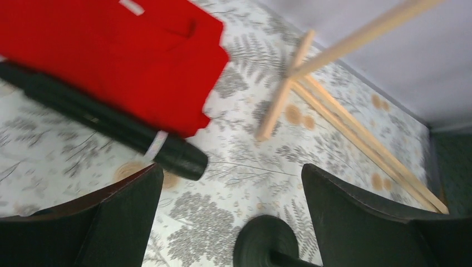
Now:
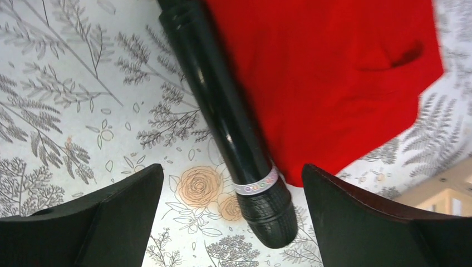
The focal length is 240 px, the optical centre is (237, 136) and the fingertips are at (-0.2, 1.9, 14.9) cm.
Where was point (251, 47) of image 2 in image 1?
[94, 77]
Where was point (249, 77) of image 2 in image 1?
[105, 93]
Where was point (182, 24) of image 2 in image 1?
[39, 89]
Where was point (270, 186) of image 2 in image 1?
[164, 140]
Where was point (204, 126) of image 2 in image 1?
[104, 141]
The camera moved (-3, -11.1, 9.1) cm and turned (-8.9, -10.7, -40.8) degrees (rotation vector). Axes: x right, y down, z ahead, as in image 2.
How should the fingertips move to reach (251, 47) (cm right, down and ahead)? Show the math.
In image 1: (94, 77)
Lens distortion: small
With the camera's turn undone = (94, 77) rotated by (8.9, 10.7, 40.8) degrees = (222, -23)
Shift in y = -23 - 47 = -70 px
Pixels from centre = -23 - 136 = -159 px
Depth = (focal length · move down - pixels from centre · move ahead) / shift = (240 · (-11.1) - (-159) · 9.1) / (-70) = (-2664 - (-1446.9)) / (-70) = -1217.1 / (-70) = 17.4 cm
Right of the camera = (x - centre x) · depth / focal length = (251 - 237) · 17.4 / 240 = 1.0 cm
Down from the camera = (y - centre y) · depth / focal length = (47 - 136) · 17.4 / 240 = -6.5 cm
From the fingertips = (right, down, depth) - fingertips = (1.0, -6.5, 17.4) - (-0.2, 1.9, 14.9) = (1.2, -8.4, 2.5) cm
Would closing now pinch that exact spot? no
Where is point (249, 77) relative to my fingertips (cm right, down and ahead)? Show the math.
In image 1: (105, 93)
Lens distortion: small
With the camera's turn undone = (105, 93) rotated by (8.9, 10.7, 40.8) degrees = (220, -2)
Shift in y = -2 - 77 = -79 px
Pixels from centre = -2 - 136 = -138 px
Depth = (focal length · move down - pixels from centre · move ahead) / shift = (240 · (-11.1) - (-138) · 9.1) / (-79) = (-2664 - (-1255.8)) / (-79) = -1408.2 / (-79) = 17.8 cm
Right of the camera = (x - centre x) · depth / focal length = (249 - 237) · 17.8 / 240 = 0.9 cm
Down from the camera = (y - centre y) · depth / focal length = (77 - 136) · 17.8 / 240 = -4.4 cm
From the fingertips = (right, down, depth) - fingertips = (0.9, -4.4, 17.8) - (-0.2, 1.9, 14.9) = (1.1, -6.3, 2.9) cm
Would closing now pinch that exact spot? no
